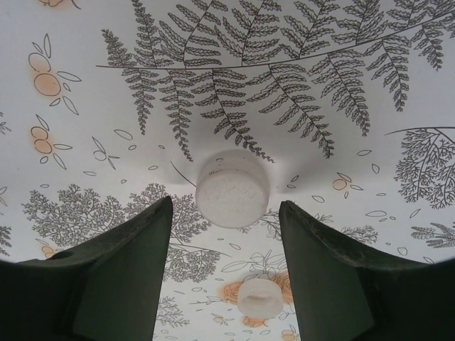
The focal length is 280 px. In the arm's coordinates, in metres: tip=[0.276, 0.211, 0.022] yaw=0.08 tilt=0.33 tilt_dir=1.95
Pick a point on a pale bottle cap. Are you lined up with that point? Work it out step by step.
Pale bottle cap: at (232, 188)
Where the gripper would land: (225, 205)
Gap right in the image: about 0.004 m
Gap up in the image: about 0.012 m
Image right, in the arm's axes = (cos(yaw), sin(yaw)) = (cos(0.08), sin(0.08)) = (0.997, 0.080)
Image up, in the arm's axes = (-sin(yaw), cos(yaw)) = (-0.080, 0.997)
Move = gap right * image right + gap up * image up = 0.004 * (0.997, 0.080) + 0.012 * (-0.080, 0.997) = (0.003, 0.012) m
New position = tip + move = (0.276, 0.211) + (0.003, 0.012) = (0.279, 0.223) m
Distance to move = sqrt(0.003^2 + 0.012^2) = 0.012 m
Lined up (within 0.02 m)? 0.012 < 0.02, so yes
